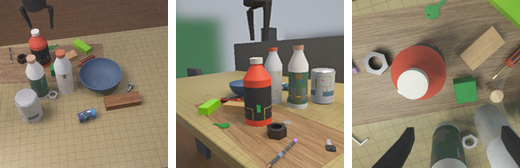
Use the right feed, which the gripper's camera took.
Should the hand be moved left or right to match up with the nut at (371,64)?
left
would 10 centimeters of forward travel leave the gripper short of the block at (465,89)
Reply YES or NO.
YES
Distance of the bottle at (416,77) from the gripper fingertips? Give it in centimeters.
around 6.8 centimeters
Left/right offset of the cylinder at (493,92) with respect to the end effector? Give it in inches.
right: 2.7 inches
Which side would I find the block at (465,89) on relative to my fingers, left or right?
right
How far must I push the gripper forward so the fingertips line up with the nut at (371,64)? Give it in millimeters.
around 186 millimeters
